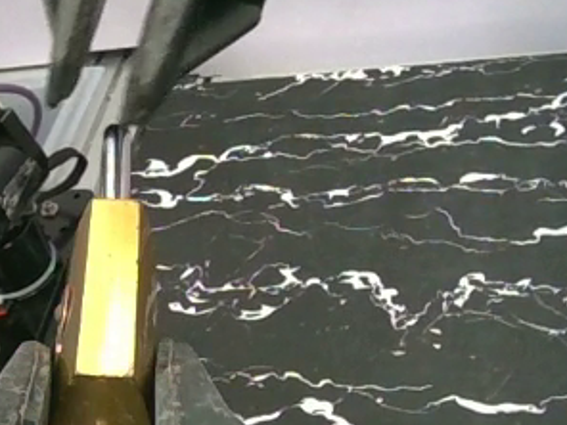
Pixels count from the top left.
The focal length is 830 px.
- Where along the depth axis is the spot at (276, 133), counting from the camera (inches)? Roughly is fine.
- 28 inches
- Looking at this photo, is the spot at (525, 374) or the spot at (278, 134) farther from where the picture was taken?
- The spot at (278, 134)
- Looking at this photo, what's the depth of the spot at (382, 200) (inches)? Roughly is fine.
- 25 inches
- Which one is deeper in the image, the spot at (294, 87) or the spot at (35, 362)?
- The spot at (294, 87)
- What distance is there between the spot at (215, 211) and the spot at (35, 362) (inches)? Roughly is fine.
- 21 inches
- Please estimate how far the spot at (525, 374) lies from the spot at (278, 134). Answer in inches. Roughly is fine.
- 12 inches
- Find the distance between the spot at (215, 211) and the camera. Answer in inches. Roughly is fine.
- 26 inches
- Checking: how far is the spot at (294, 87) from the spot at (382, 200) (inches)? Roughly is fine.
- 7 inches
